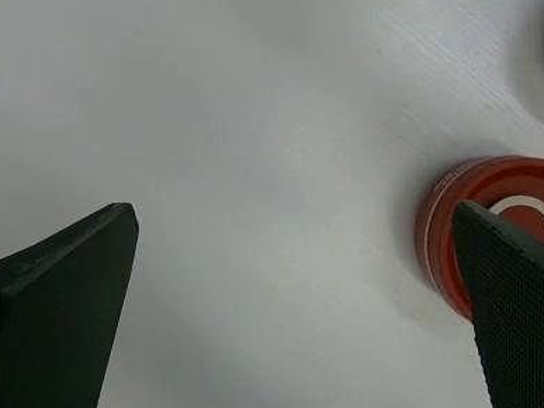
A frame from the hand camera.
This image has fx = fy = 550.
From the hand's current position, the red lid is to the right.
